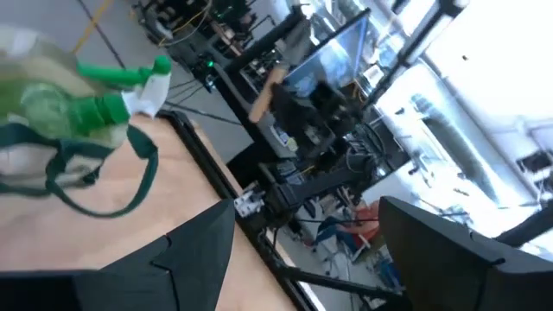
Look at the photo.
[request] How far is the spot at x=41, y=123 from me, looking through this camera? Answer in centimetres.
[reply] 23.4 cm.
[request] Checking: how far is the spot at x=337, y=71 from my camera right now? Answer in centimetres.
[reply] 129.8 cm.
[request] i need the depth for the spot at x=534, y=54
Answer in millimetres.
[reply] 2900 mm.
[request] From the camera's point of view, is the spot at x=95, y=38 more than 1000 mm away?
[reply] Yes.
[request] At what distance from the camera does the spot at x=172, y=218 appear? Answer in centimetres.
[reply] 51.0 cm.
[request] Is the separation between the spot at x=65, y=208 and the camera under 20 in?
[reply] Yes.
